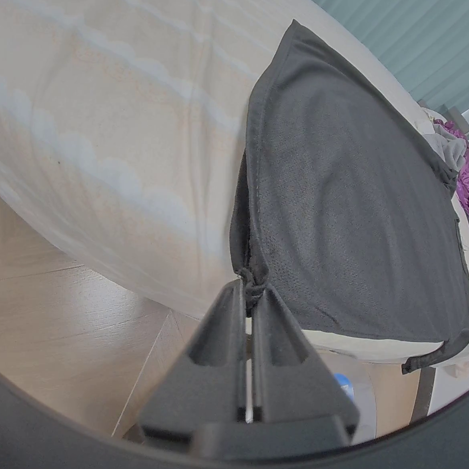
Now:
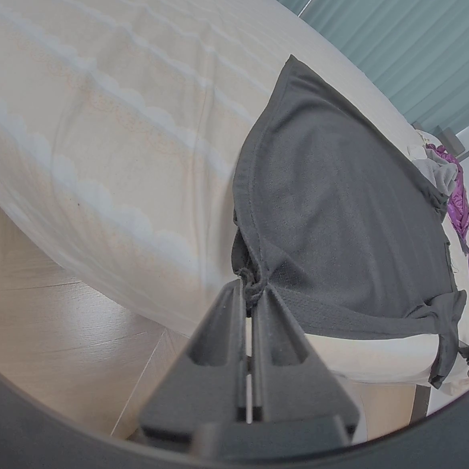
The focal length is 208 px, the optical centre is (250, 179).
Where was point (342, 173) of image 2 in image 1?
[353, 135]
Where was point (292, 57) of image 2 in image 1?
[295, 22]
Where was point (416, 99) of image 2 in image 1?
[421, 76]
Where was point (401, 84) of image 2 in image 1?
[405, 61]
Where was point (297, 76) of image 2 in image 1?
[301, 40]
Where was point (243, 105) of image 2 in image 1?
[245, 61]
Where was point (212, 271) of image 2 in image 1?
[213, 235]
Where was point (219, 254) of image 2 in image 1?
[221, 215]
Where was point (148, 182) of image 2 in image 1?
[136, 132]
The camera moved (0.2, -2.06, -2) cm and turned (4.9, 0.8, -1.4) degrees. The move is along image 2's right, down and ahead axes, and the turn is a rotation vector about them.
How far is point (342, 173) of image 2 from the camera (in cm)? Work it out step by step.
Same point in image 1: (353, 135)
Lens distortion: too large to triangulate
Depth by eye ≈ 24.7 cm
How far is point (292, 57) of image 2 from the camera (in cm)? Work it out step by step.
Same point in image 1: (295, 22)
Lens distortion: too large to triangulate
Depth by eye ≈ 36.8 cm
